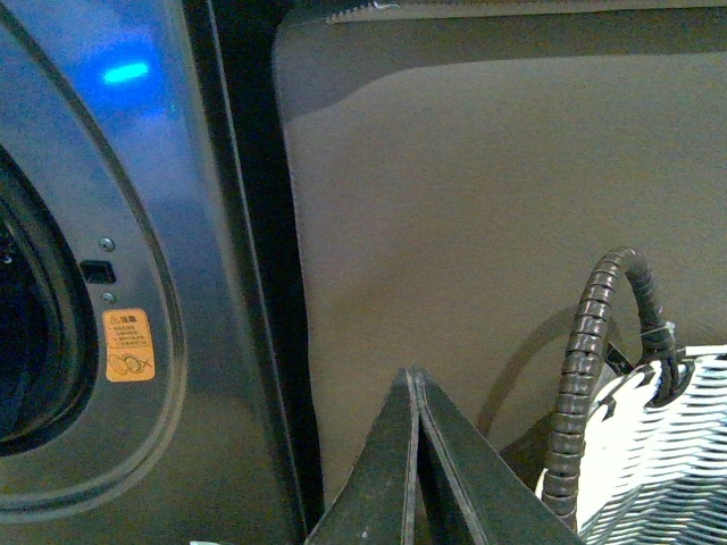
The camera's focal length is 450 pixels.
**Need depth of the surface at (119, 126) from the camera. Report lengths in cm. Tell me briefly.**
Looks like 22.0 cm.

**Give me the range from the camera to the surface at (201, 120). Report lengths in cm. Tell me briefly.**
Around 21.8 cm.

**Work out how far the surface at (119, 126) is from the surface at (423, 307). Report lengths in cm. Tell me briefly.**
approx 19.4 cm

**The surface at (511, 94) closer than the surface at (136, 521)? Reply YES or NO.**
YES

